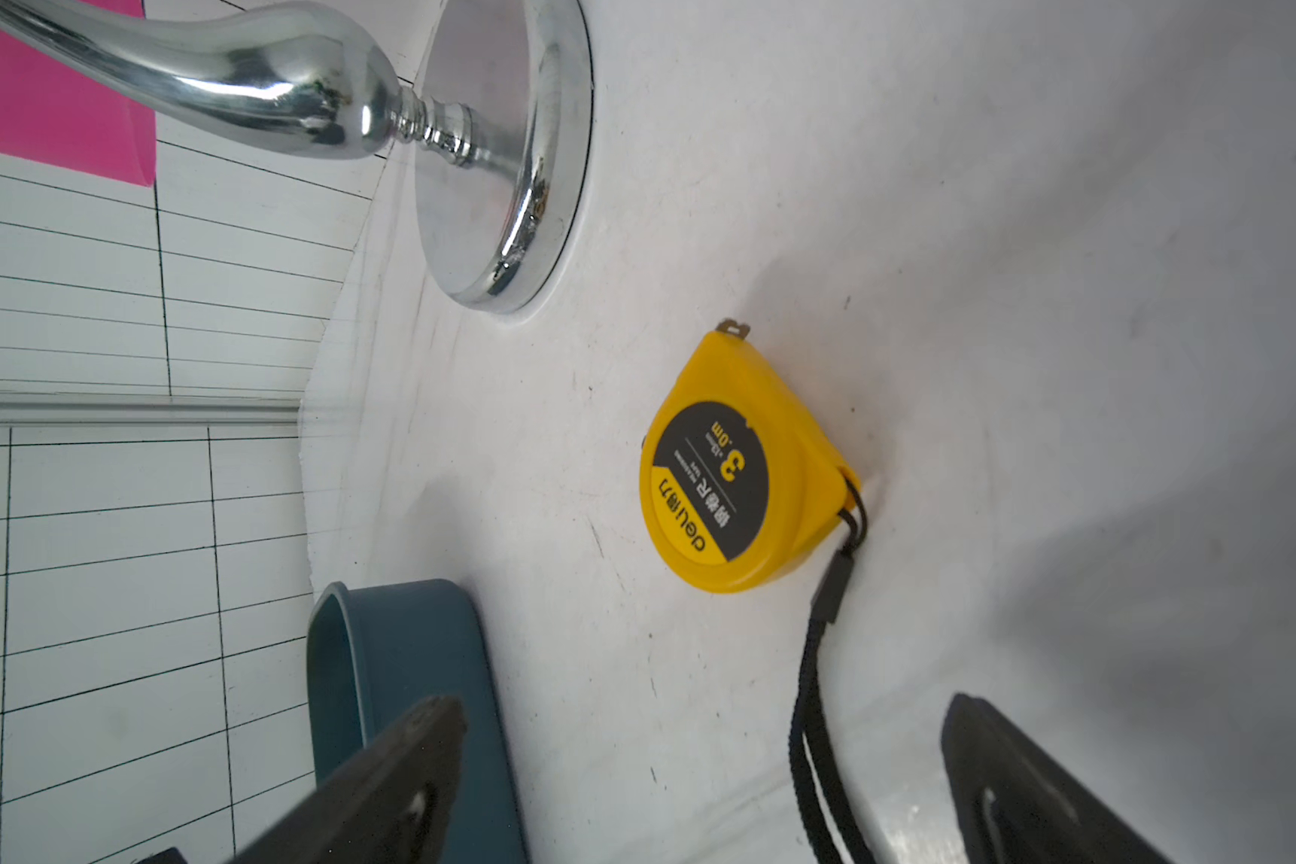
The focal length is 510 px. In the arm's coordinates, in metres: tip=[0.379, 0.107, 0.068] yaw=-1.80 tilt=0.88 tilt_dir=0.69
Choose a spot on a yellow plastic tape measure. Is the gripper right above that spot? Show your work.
Yellow plastic tape measure: at (745, 494)
Spot straight below the gripper: (847, 646)
Gap right in the picture: about -0.012 m
Gap up in the picture: about 0.038 m
Picture right, in the arm's axes = (cos(yaw), sin(yaw)) = (cos(-1.80), sin(-1.80)) = (-0.227, -0.974)
Picture up, in the arm's axes = (-sin(yaw), cos(yaw)) = (0.974, -0.227)
Move = gap right * picture right + gap up * picture up = -0.012 * (-0.227, -0.974) + 0.038 * (0.974, -0.227) = (0.040, 0.003) m
New position = tip + move = (0.379, 0.107) + (0.040, 0.003) = (0.419, 0.110) m
Length of the move = sqrt(0.040^2 + 0.003^2) = 0.040 m
Lined up (within 0.02 m)? 0.040 >= 0.02, so no
